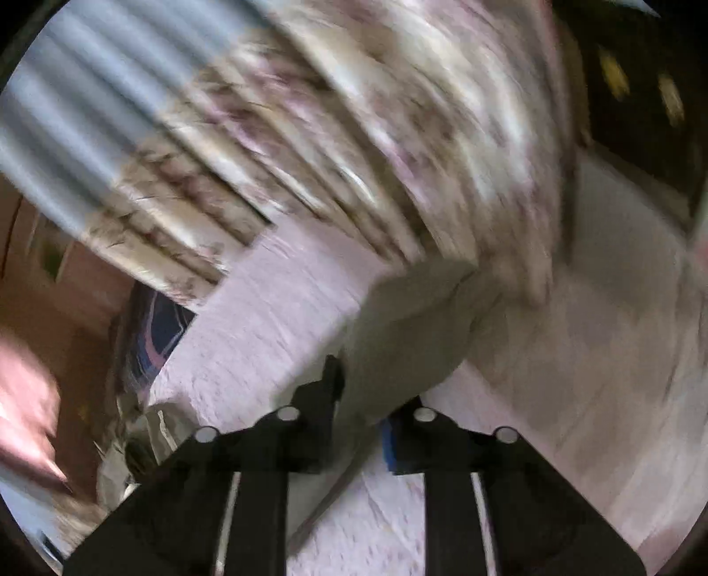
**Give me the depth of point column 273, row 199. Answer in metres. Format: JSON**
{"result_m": 0.373}

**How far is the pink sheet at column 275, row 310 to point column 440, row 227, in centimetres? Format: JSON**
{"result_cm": 33.4}

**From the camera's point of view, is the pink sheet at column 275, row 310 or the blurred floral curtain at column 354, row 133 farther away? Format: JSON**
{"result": "blurred floral curtain"}

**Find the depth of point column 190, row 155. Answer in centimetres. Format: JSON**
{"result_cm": 29.8}

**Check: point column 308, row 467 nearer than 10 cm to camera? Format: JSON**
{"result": true}

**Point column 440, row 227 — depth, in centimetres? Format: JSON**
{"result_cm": 46.0}

